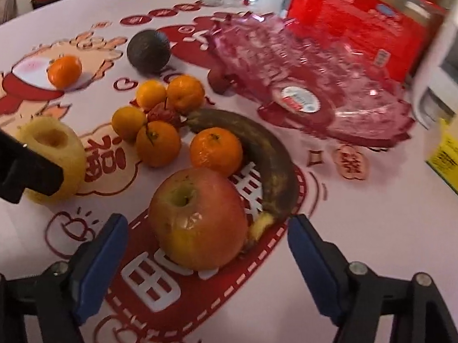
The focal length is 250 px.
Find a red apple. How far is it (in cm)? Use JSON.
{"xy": [199, 218], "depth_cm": 14.0}
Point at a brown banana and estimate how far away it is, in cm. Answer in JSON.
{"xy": [248, 146], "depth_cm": 22.4}
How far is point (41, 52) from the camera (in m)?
0.330
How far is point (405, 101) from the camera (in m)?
0.250
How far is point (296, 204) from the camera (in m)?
0.200
